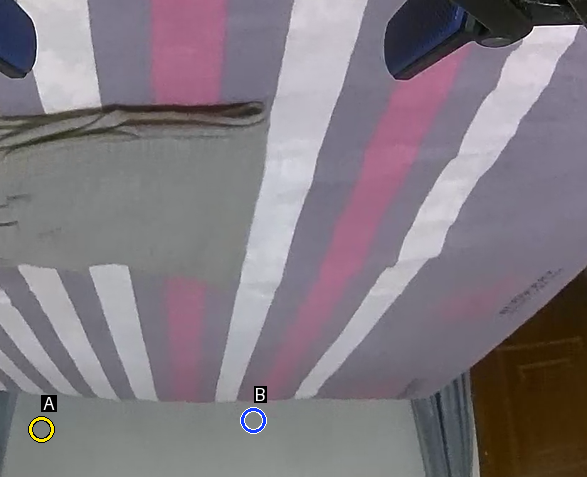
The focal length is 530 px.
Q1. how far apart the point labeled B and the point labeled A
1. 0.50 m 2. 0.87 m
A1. 2.

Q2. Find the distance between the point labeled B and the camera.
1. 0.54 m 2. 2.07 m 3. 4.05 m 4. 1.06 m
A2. 2.

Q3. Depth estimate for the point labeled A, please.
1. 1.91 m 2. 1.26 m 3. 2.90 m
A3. 1.

